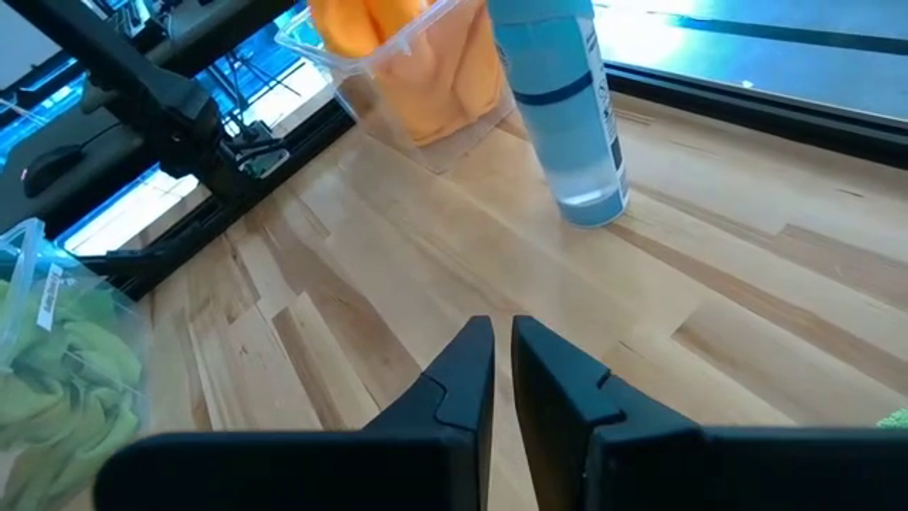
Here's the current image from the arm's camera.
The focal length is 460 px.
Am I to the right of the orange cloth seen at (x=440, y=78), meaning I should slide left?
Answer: Yes.
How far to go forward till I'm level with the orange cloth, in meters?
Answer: 0.391 m.
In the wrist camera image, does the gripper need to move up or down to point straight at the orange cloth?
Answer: Up.
